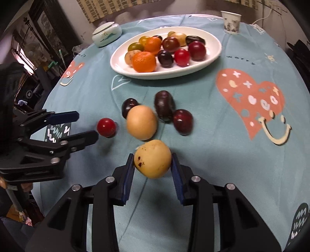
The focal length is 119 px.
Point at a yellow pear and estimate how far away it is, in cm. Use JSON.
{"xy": [152, 159], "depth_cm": 9.5}
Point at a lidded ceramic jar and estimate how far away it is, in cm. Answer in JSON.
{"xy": [106, 37], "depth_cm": 35.0}
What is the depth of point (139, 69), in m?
0.193
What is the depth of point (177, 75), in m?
0.172
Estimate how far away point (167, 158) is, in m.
0.100
